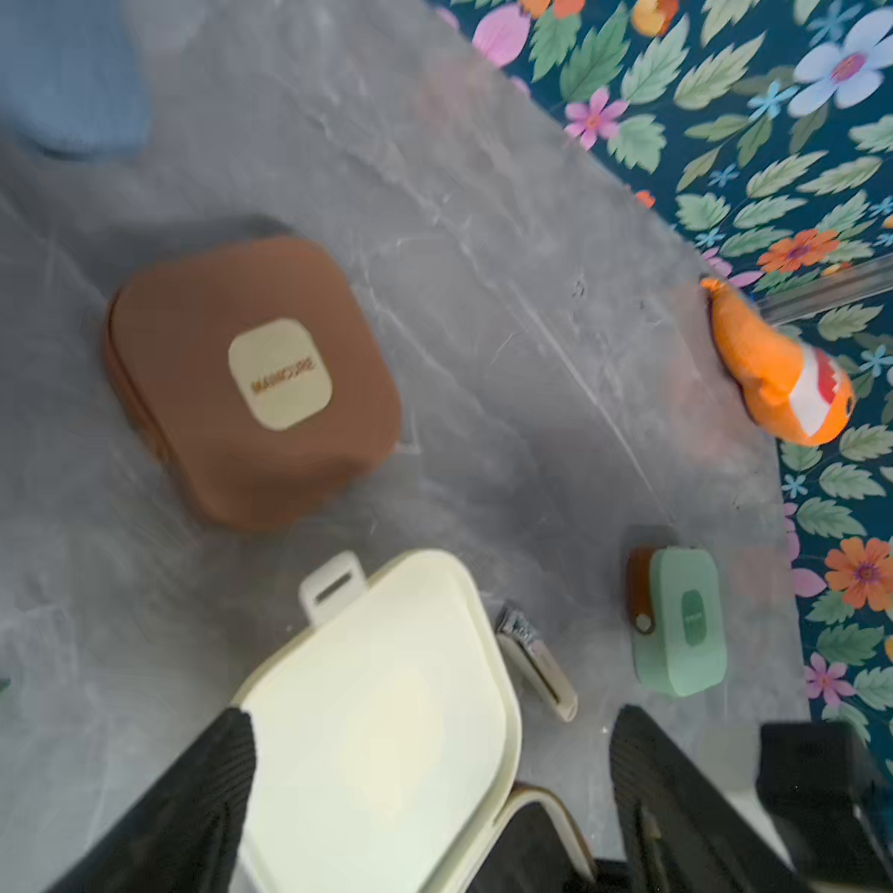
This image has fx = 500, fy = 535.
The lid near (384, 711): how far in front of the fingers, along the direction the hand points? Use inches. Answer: approx. 2.1 inches
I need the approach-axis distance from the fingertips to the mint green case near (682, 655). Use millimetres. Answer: approx. 217 millimetres
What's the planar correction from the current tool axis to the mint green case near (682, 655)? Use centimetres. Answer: 18.8 centimetres right and 22.3 centimetres down
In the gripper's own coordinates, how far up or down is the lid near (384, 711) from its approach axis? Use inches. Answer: 2.6 inches down
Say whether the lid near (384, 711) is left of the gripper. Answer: yes
